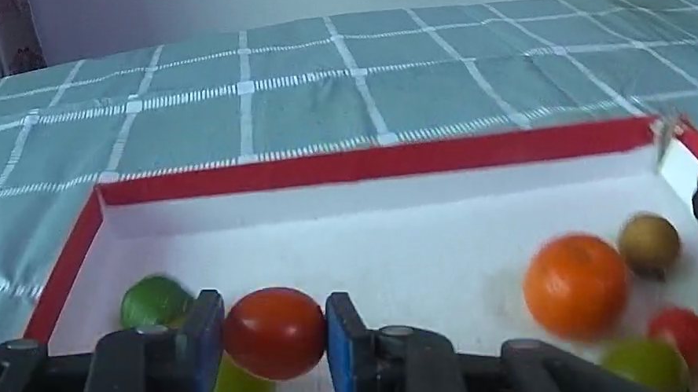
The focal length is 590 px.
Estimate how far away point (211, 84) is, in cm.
49.1
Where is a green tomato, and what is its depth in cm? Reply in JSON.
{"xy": [654, 364], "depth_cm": 15.5}
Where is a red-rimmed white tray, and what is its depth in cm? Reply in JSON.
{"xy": [431, 233], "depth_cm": 27.7}
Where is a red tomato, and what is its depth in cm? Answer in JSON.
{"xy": [274, 329], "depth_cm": 13.2}
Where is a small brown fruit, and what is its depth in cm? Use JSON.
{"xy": [649, 244], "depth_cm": 21.6}
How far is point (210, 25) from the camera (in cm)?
119.5
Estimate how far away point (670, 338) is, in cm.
17.1
